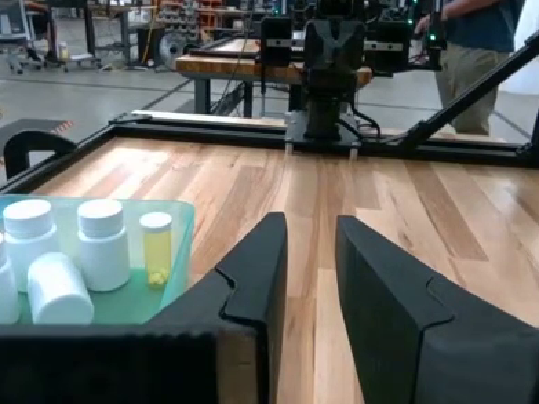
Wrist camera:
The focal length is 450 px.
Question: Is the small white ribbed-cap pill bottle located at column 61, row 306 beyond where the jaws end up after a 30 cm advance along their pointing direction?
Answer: No.

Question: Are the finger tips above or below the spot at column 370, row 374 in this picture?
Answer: Above.

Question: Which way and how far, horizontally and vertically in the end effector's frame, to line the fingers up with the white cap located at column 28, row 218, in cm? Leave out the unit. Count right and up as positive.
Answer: [-20.9, -10.9]

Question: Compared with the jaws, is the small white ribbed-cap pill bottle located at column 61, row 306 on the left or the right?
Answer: left

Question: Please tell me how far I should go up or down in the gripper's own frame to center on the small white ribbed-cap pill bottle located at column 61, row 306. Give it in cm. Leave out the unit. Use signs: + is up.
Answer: -14.9

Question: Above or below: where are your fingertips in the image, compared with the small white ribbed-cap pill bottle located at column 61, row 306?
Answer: Above.

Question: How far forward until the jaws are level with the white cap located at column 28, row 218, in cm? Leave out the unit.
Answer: 22.1

